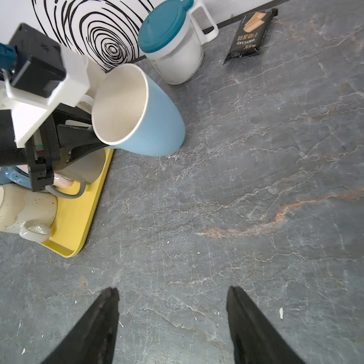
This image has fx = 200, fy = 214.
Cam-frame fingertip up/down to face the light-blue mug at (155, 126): up
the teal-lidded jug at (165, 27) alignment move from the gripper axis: left by 0.5 centimeters, up by 13.9 centimeters
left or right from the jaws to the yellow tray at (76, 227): left
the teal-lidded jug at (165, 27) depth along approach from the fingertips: 29.0 centimeters
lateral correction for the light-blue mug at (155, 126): left by 1.7 centimeters
